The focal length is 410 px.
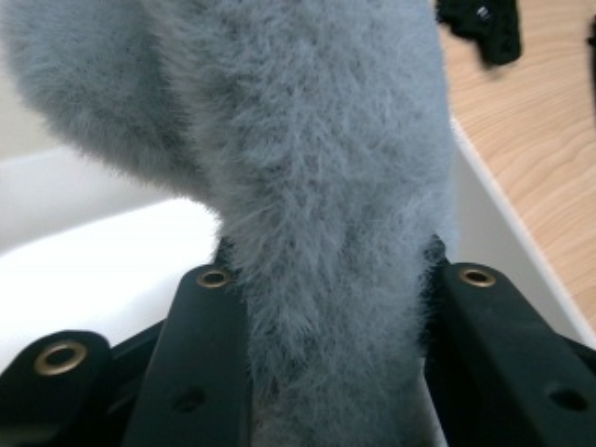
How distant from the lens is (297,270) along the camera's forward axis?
3.02 inches

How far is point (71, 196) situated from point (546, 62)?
48.3 centimetres

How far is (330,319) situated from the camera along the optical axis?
7.6cm

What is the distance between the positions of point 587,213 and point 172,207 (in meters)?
0.364

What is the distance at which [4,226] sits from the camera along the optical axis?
0.228 metres

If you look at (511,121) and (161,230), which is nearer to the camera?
(161,230)

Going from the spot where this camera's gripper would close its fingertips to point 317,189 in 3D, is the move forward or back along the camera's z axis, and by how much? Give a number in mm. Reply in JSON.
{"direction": "back", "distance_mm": 31}

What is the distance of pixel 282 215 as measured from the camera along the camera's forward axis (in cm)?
7.7

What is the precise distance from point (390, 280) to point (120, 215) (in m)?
0.215

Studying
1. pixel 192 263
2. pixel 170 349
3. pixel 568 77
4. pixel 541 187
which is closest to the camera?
pixel 170 349

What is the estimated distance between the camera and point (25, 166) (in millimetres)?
243

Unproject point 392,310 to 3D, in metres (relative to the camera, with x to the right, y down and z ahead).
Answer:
(0.018, 0.016, 0.077)

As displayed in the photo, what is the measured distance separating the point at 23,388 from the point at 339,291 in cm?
5.1

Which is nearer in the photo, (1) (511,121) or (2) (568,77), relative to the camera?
(1) (511,121)

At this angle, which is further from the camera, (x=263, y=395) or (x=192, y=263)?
(x=192, y=263)

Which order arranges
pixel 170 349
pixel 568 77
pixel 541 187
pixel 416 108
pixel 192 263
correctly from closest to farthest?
1. pixel 170 349
2. pixel 416 108
3. pixel 192 263
4. pixel 541 187
5. pixel 568 77

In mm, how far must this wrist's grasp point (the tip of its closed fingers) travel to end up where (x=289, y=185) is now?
32

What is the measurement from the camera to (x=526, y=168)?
1.212 feet

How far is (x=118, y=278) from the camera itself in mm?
236

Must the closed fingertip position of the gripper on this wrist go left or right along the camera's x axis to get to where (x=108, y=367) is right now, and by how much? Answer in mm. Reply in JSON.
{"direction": "left", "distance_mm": 33}

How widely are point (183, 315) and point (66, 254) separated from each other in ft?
0.657

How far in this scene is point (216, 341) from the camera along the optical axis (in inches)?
2.44

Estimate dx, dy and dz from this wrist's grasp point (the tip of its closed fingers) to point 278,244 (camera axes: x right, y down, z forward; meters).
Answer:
(-0.007, 0.009, -0.031)

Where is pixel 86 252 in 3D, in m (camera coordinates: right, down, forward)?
(-0.124, 0.017, 0.236)

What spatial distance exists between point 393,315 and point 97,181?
0.232 metres

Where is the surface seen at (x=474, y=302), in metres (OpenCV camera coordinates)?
(0.031, 0.014, 0.071)

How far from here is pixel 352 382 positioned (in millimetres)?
76
